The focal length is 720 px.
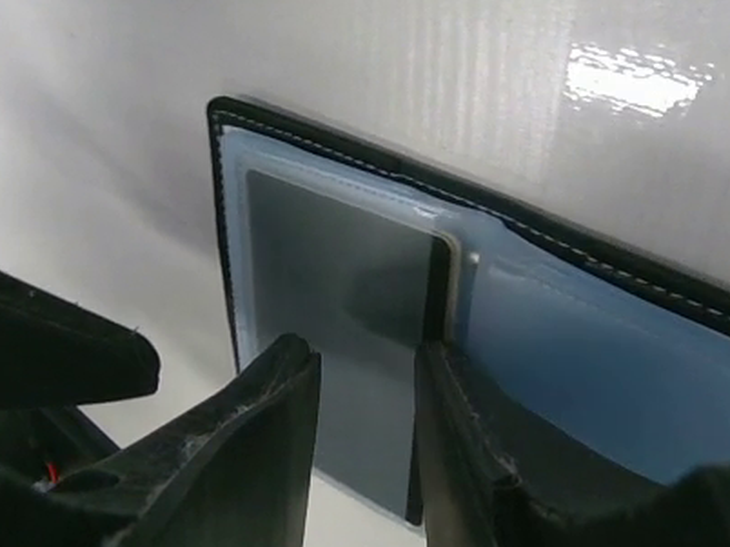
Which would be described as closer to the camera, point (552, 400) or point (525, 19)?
point (525, 19)

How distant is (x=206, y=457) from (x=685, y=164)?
81mm

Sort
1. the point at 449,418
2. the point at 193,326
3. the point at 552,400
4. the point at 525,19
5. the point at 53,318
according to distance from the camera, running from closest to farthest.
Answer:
the point at 449,418 < the point at 525,19 < the point at 552,400 < the point at 53,318 < the point at 193,326

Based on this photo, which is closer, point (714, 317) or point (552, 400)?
point (714, 317)

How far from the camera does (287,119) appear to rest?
0.539 ft

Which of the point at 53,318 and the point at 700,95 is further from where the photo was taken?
the point at 53,318

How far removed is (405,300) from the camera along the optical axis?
15.2 cm

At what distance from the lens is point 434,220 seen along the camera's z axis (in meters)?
0.140

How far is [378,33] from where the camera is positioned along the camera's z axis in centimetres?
13.8

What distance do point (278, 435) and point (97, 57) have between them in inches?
6.49

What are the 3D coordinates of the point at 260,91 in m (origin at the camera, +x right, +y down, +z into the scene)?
(-0.025, -0.044, 0.170)

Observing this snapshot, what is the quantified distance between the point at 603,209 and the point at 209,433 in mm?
74

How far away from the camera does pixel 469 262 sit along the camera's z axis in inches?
5.45

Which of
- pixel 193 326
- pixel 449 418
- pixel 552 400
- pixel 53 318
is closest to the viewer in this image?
pixel 449 418

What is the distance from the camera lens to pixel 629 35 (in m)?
0.105

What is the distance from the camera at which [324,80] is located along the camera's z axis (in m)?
0.154

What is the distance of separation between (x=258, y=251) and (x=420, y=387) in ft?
0.200

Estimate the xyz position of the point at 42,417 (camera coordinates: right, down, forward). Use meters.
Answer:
(-0.180, 0.080, 0.401)

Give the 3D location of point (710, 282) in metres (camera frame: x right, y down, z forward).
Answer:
(0.055, 0.001, 0.112)

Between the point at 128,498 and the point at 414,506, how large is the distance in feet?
0.512

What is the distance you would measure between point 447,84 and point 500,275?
0.122 ft

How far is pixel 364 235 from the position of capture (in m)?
0.152

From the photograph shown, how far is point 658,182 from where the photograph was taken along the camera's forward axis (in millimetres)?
112
